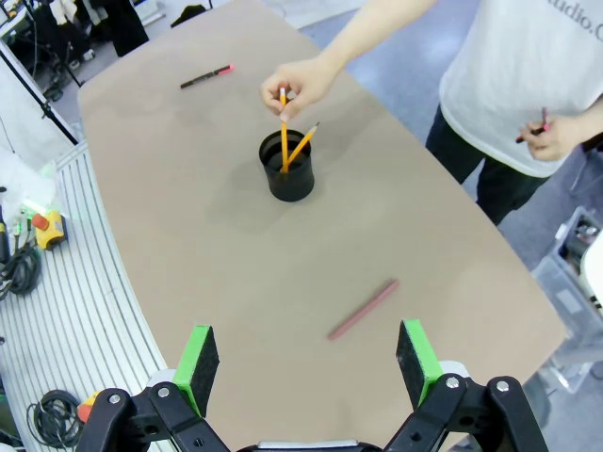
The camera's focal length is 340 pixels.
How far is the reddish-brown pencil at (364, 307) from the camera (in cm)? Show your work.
True size: about 14.2 cm
Edges: (328, 339), (397, 280)
Apparent size = sqrt((397 - 328)^2 + (339 - 280)^2) = 91 px
Distance = focal length * true size / apparent size = 340 * 14.2 / 91 = 53.1 cm
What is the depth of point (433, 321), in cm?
49.8
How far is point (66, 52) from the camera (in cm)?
213.6
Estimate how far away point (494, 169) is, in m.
0.804
